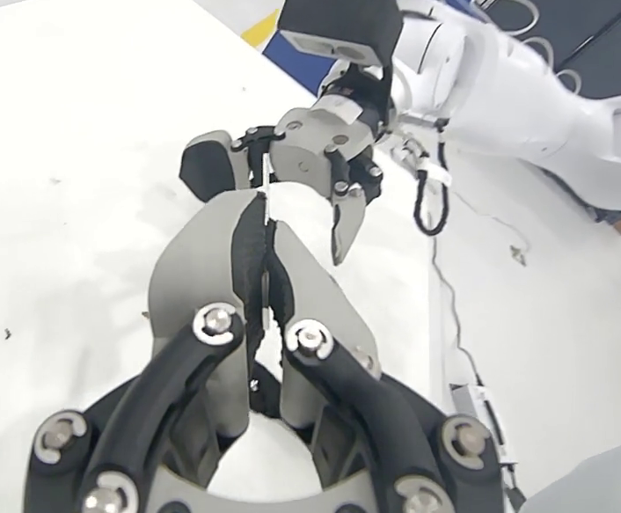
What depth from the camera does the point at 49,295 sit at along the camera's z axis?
0.267 metres

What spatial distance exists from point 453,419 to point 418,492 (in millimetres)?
19

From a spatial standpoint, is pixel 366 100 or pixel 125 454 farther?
pixel 366 100

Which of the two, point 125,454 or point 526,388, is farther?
point 526,388

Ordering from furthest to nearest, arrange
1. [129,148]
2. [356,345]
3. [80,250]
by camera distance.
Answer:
[129,148] → [80,250] → [356,345]

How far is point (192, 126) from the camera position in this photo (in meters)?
0.461

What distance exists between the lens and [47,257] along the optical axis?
27.9 centimetres

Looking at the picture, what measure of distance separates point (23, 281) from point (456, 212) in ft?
8.203

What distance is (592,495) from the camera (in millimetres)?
410

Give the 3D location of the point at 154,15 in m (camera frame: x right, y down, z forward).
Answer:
(-0.217, -0.337, 0.543)

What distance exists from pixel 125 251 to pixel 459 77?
0.323 metres

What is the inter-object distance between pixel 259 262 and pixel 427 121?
32.0 centimetres

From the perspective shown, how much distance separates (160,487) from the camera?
64 millimetres

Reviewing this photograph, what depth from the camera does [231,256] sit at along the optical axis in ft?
0.329

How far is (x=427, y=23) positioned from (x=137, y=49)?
337 millimetres

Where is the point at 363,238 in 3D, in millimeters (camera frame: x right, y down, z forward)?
(68, -23, 552)

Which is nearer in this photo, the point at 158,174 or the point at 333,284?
the point at 333,284

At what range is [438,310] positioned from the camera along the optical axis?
5.903 feet

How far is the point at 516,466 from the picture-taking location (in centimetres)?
157.8

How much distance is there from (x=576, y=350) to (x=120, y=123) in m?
2.694

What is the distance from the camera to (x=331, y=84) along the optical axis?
341 millimetres

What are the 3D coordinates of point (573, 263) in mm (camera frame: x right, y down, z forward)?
(1941, 49, 3274)

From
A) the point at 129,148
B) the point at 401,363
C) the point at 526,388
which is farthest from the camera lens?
the point at 526,388
